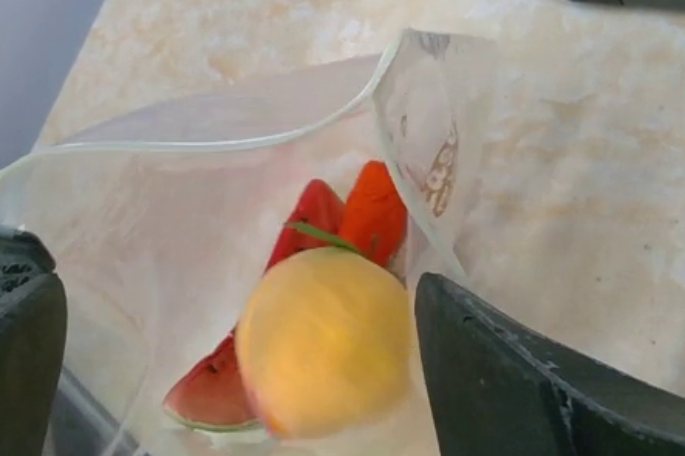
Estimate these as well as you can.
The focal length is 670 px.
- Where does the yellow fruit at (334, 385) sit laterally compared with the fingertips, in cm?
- 3.1 cm to the right
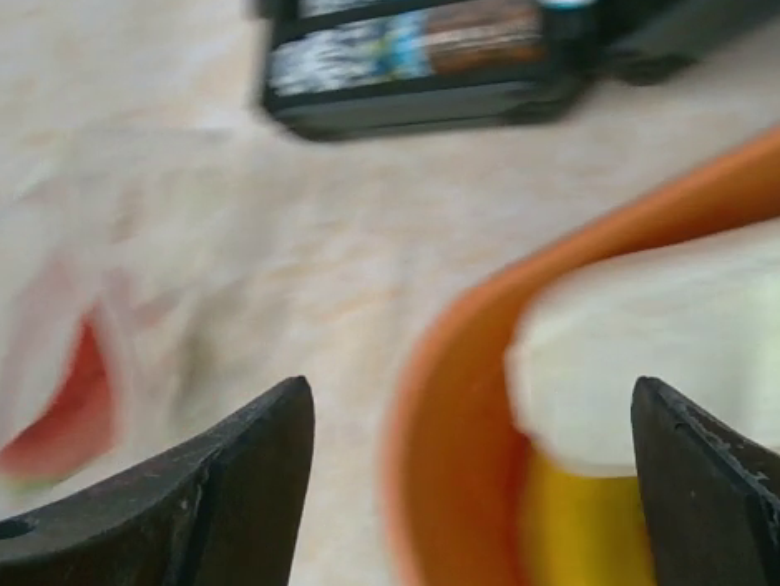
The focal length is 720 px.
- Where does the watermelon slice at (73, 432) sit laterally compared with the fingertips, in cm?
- 25.7 cm to the left
